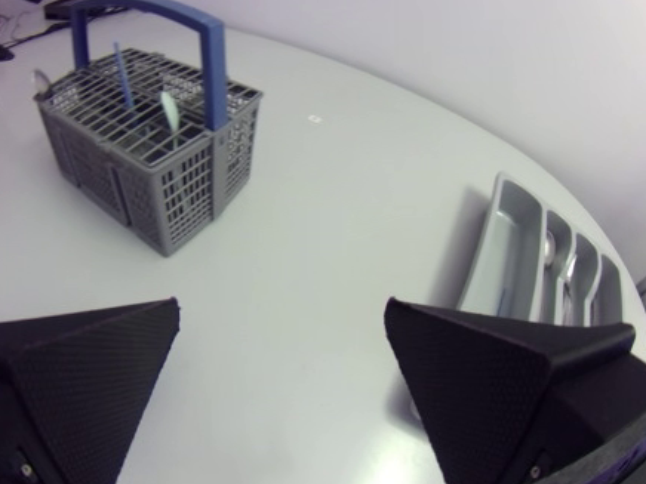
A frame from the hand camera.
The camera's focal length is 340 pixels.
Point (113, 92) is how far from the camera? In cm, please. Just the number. 26.3
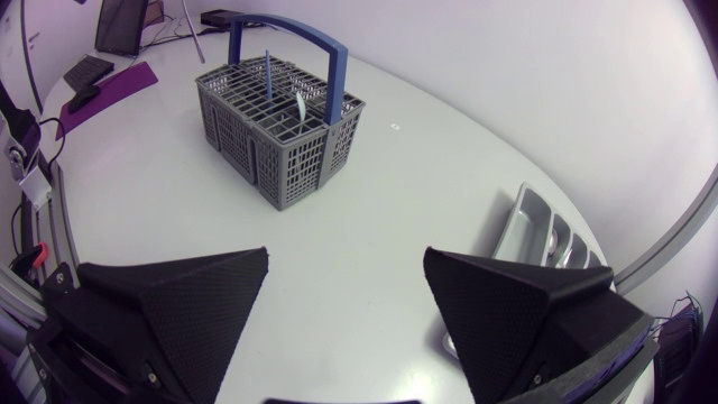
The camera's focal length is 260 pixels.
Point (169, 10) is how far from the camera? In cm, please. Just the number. 99.4
